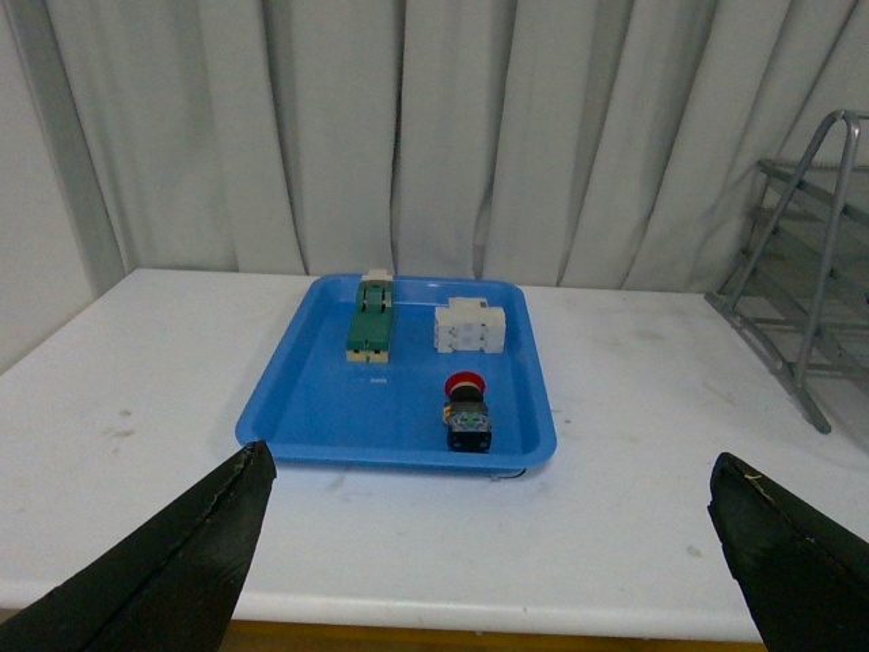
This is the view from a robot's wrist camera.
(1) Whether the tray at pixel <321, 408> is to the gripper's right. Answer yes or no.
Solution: No.
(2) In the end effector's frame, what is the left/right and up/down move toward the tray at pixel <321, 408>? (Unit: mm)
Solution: Left by 115 millimeters, down by 248 millimeters.
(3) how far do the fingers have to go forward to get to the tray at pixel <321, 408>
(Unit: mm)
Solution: Approx. 332 millimeters.
